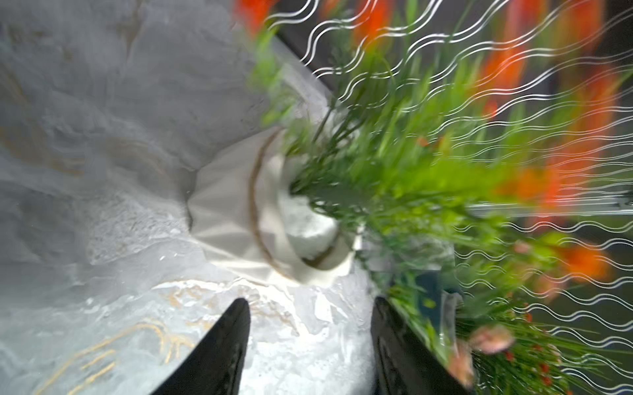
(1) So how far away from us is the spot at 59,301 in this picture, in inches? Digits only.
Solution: 3.8
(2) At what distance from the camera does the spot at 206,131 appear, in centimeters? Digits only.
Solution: 15.5
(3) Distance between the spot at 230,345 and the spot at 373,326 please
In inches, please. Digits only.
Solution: 2.3
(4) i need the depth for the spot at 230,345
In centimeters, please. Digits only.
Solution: 7.5
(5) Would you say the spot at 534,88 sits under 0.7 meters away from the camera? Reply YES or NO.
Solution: YES
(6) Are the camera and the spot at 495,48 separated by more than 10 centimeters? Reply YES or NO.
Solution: YES
